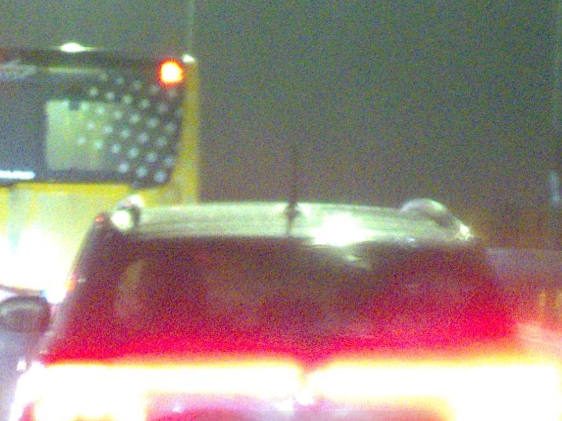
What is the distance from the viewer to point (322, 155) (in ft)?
21.0

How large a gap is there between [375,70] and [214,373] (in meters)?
0.91

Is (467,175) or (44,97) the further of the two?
(44,97)

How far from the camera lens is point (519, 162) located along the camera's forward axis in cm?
635

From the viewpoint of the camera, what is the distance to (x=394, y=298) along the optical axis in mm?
6384

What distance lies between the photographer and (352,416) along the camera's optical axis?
6.35 m

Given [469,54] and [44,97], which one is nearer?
[469,54]

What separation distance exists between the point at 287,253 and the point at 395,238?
30 centimetres

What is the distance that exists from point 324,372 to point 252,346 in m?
0.20

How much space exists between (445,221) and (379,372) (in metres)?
0.61

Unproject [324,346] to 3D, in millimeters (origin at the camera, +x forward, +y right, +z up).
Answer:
(6369, 116, -361)

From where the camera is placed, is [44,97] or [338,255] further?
[44,97]

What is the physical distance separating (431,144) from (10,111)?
16.4 metres

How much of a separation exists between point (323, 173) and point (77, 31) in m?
16.3

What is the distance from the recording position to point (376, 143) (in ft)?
21.1

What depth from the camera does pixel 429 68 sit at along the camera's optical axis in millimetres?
6289

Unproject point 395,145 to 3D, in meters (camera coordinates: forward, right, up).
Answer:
(6.37, 0.30, 0.17)

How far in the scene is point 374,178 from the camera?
633 cm

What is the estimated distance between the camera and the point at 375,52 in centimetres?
645

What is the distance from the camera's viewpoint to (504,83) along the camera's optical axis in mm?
6429

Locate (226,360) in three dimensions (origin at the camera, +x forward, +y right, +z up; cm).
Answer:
(633, -14, -39)
